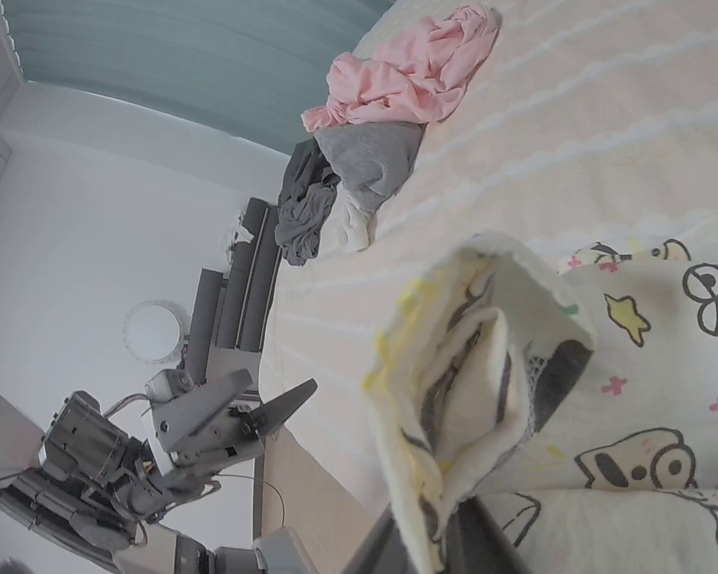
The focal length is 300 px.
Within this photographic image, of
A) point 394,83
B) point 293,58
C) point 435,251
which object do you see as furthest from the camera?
point 293,58

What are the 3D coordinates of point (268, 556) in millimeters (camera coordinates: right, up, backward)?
(-146, -361, -328)

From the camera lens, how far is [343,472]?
39.0cm

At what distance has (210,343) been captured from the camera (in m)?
2.274

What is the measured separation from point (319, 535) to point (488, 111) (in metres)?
2.001

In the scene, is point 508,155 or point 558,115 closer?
point 558,115

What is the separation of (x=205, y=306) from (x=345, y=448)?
2185mm

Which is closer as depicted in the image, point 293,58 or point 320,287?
point 320,287

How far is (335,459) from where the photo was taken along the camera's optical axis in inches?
16.57

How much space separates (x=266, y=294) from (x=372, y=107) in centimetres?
212.7

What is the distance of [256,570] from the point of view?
30.6 centimetres

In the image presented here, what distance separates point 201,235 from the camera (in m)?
2.388

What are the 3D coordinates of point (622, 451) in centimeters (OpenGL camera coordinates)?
(10.8, -6.8, -8.6)

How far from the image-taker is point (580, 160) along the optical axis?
0.185 m

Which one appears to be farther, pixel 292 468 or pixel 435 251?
pixel 292 468

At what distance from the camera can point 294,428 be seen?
0.608m

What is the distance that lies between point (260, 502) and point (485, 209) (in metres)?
3.115

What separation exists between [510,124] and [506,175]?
62 mm

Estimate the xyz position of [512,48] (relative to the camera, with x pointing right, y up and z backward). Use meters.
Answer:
(0.164, 0.292, -0.285)

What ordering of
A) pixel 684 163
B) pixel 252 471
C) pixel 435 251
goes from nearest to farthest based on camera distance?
pixel 684 163
pixel 435 251
pixel 252 471

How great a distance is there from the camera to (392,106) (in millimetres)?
402

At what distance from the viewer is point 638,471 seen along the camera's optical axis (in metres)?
0.078

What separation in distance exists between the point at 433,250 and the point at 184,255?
2.509 m
